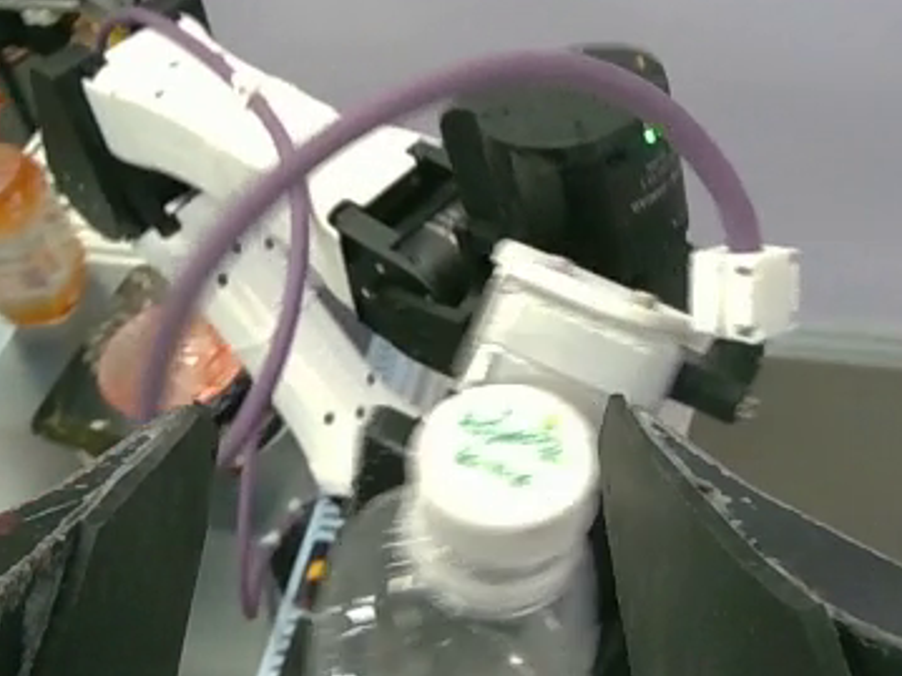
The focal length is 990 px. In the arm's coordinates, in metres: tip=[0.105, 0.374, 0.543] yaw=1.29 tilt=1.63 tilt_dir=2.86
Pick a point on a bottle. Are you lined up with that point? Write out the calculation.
Bottle: at (458, 624)
Where the gripper would land if it went straight down: (414, 481)
Error right in the image ≈ 0.006 m
Error up in the image ≈ -0.011 m
Image right, in the arm's axes = (cos(yaw), sin(yaw)) = (cos(1.29), sin(1.29)) = (0.277, 0.961)
Image up, in the arm's axes = (-sin(yaw), cos(yaw)) = (-0.961, 0.277)
Move = error right × image right + error up × image up = 0.006 × (0.277, 0.961) + (-0.011) × (-0.961, 0.277) = (0.012, 0.003) m
Goal = tip + move = (0.105, 0.374) + (0.012, 0.003) = (0.117, 0.377) m
Length of the move = √(0.012² + 0.003²) = 0.012 m
Lined up (within 0.02 m)? 0.012 < 0.02, so yes
